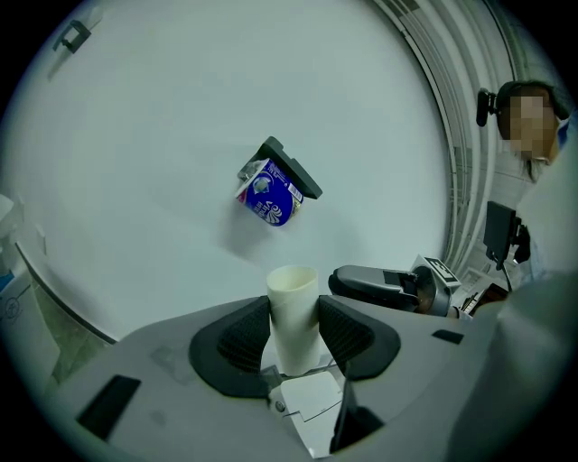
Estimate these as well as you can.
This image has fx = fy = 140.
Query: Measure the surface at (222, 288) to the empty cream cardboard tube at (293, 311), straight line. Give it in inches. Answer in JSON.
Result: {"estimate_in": 14.8}
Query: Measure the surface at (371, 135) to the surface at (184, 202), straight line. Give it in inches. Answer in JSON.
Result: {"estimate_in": 25.4}
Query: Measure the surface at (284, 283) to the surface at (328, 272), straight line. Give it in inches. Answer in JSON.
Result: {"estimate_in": 18.3}
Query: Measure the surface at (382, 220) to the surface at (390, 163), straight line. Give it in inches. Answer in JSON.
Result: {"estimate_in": 10.4}
